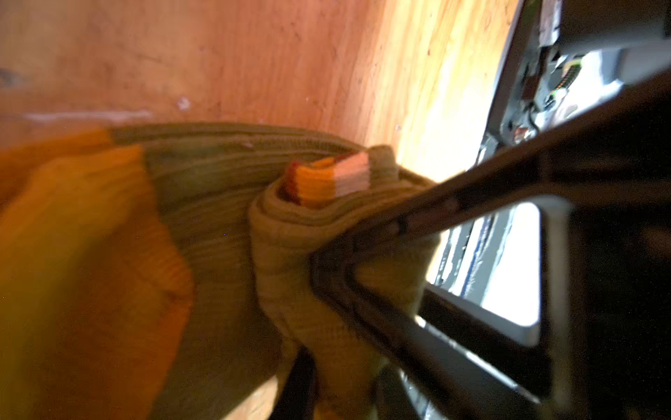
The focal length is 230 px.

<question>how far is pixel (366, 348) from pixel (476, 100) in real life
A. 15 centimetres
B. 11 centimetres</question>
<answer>A. 15 centimetres</answer>
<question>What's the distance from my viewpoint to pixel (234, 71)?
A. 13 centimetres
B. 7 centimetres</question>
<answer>B. 7 centimetres</answer>
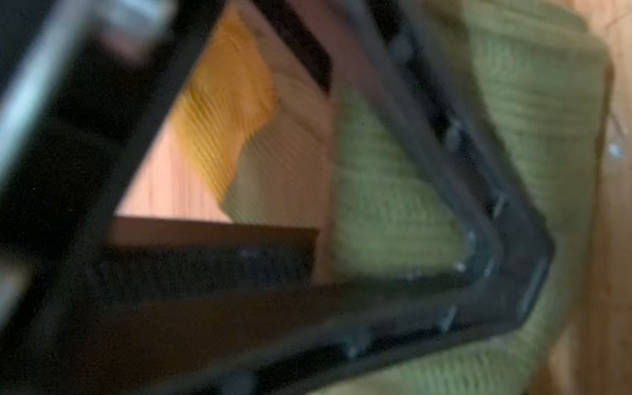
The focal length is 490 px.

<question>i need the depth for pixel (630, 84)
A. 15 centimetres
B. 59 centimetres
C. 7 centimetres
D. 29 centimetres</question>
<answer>C. 7 centimetres</answer>
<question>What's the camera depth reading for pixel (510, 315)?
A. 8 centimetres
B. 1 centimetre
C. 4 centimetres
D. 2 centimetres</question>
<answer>A. 8 centimetres</answer>
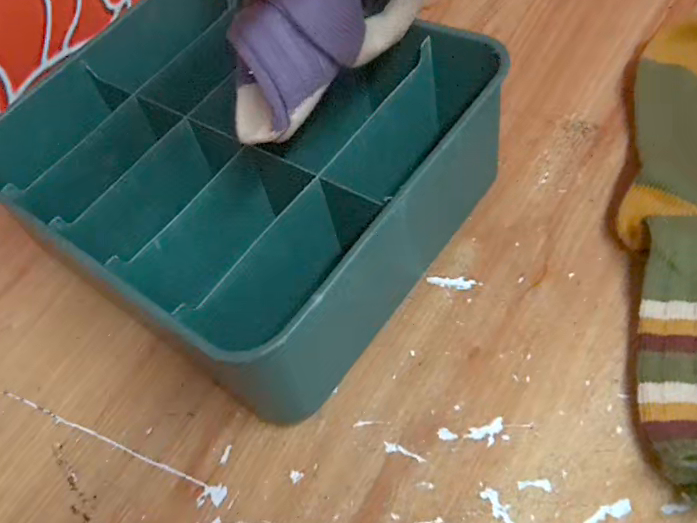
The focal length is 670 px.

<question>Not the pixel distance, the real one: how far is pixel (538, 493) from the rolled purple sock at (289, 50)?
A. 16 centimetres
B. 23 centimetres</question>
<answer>B. 23 centimetres</answer>
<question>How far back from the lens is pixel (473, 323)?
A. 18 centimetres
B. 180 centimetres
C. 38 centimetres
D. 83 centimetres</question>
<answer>C. 38 centimetres</answer>
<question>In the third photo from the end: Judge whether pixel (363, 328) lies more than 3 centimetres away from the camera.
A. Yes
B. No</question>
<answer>A. Yes</answer>
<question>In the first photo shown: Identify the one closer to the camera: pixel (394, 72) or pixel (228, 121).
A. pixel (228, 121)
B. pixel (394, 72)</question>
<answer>A. pixel (228, 121)</answer>
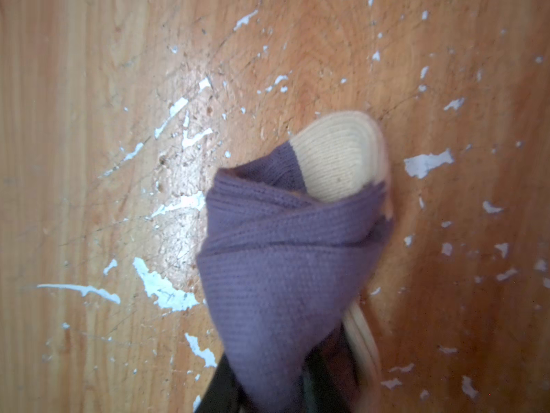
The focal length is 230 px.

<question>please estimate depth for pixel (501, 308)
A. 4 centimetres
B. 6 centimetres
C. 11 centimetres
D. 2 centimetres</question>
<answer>C. 11 centimetres</answer>
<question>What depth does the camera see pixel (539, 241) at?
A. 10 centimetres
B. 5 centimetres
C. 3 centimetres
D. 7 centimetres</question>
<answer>A. 10 centimetres</answer>
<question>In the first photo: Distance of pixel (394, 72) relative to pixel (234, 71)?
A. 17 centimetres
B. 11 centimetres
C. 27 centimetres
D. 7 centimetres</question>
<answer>D. 7 centimetres</answer>
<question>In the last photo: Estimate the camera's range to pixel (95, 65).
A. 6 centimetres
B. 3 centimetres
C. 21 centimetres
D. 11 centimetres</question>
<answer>D. 11 centimetres</answer>
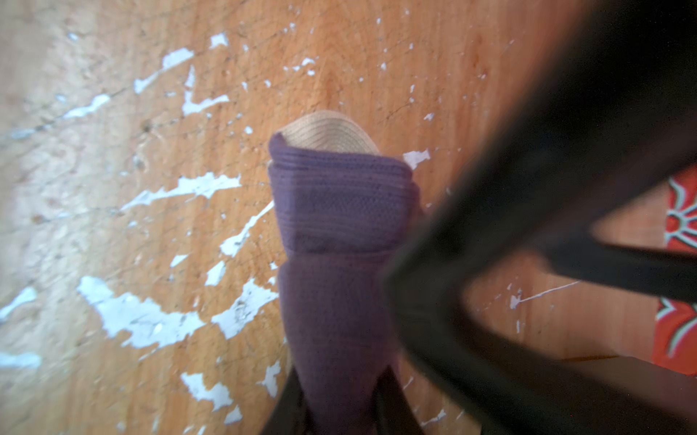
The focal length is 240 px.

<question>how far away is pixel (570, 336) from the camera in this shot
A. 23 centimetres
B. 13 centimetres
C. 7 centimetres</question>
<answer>A. 23 centimetres</answer>
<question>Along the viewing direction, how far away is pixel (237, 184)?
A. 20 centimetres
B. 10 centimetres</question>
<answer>B. 10 centimetres</answer>
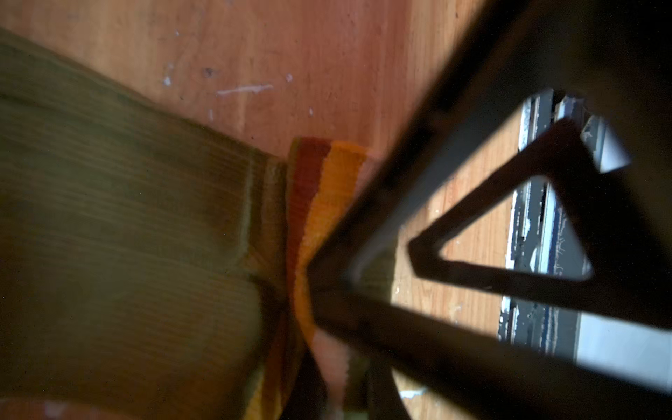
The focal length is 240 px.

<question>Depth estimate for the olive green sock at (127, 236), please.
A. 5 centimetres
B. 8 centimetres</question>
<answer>B. 8 centimetres</answer>
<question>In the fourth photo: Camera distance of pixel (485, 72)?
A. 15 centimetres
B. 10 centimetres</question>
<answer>B. 10 centimetres</answer>
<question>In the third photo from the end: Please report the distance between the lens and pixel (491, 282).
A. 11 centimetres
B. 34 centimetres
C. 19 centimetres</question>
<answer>A. 11 centimetres</answer>
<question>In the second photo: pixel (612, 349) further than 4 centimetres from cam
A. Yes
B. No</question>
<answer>A. Yes</answer>
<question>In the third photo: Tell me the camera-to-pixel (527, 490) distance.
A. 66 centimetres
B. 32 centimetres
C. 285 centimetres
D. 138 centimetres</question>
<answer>B. 32 centimetres</answer>
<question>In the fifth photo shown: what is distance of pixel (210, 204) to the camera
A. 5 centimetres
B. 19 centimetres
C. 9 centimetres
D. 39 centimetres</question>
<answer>C. 9 centimetres</answer>
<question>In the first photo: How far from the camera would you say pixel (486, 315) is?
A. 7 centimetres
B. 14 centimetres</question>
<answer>A. 7 centimetres</answer>
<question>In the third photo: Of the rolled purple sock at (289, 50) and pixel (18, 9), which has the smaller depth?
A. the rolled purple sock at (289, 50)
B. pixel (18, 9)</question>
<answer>A. the rolled purple sock at (289, 50)</answer>
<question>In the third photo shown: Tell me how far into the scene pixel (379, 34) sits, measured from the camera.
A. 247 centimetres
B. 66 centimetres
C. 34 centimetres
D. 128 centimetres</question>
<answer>C. 34 centimetres</answer>
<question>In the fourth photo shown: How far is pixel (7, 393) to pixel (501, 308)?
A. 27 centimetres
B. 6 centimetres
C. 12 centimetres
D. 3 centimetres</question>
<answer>A. 27 centimetres</answer>
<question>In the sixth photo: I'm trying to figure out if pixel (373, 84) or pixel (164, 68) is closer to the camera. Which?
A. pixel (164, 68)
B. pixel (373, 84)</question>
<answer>A. pixel (164, 68)</answer>
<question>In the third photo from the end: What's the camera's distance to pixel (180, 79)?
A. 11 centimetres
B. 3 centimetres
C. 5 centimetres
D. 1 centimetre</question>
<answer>A. 11 centimetres</answer>
